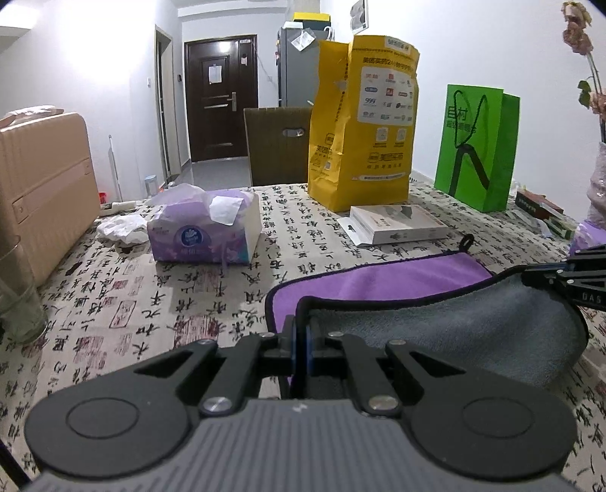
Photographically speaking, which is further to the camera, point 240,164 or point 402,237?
point 240,164

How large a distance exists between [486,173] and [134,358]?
0.659m

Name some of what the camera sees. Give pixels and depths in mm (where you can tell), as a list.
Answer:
- white box (398, 223): 396 mm
- calligraphy-print cloth (152, 303): 280 mm
- green bag (477, 148): 492 mm
- glass (19, 303)
- yellow paper bag (364, 125): 408 mm
- towel (398, 282): 304 mm

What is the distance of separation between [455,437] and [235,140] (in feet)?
15.484

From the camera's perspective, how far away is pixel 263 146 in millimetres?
1107

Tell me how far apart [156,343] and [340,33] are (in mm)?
3016

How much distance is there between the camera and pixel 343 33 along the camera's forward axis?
6.891 ft

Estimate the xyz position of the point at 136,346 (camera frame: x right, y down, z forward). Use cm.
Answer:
(-15.5, 8.9, 22.5)

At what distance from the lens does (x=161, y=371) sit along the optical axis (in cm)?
7.2

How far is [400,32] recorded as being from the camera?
124.7 centimetres

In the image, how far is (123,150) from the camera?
85.98 inches

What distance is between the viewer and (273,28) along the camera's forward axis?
3.440 metres

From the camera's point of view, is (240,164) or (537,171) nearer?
(537,171)

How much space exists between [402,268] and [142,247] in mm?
371

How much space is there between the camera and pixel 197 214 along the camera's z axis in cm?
31.4

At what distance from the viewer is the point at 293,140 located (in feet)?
3.654

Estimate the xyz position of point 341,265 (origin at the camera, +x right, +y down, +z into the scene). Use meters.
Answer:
(0.049, 0.016, 0.347)

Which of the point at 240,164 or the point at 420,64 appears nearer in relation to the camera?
the point at 420,64
